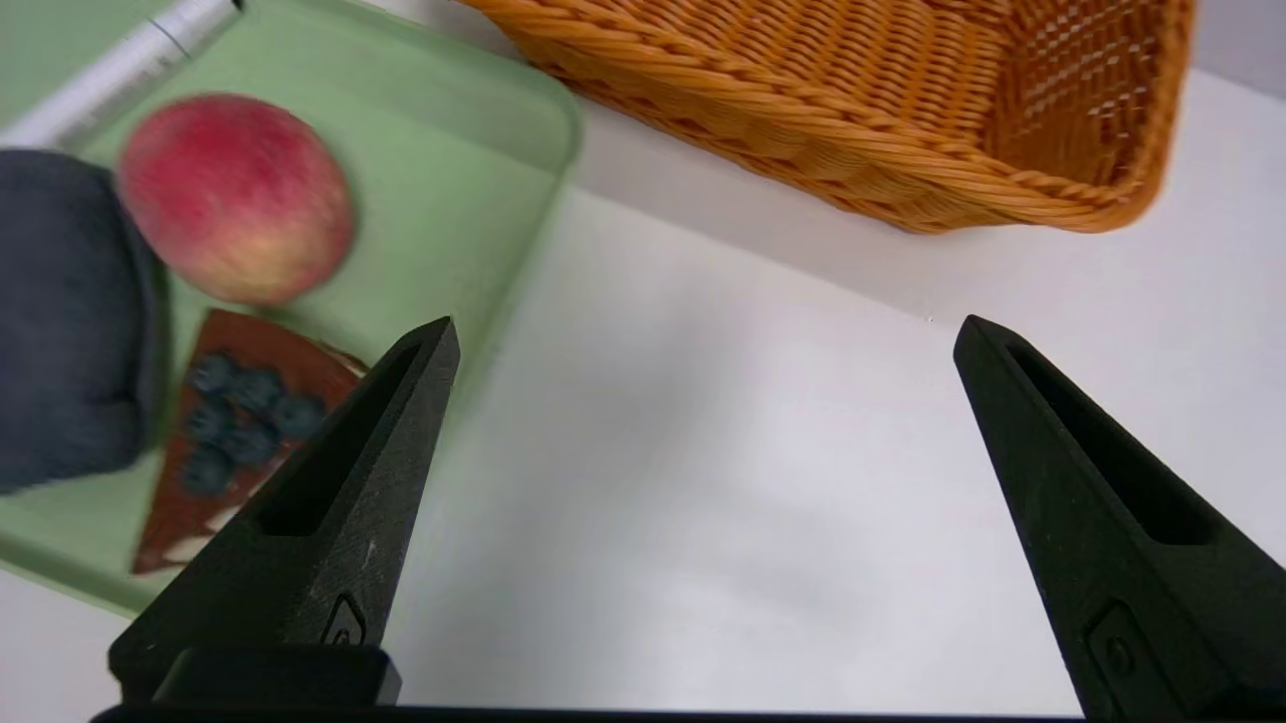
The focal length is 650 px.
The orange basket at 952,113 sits 12.4 in from the camera.
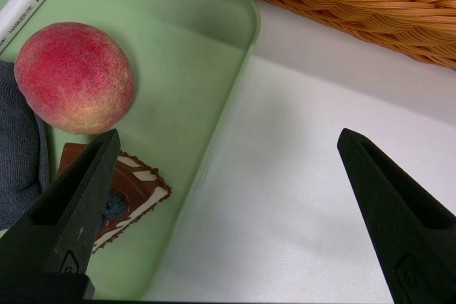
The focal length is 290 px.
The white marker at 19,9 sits 9.2 in from the camera.
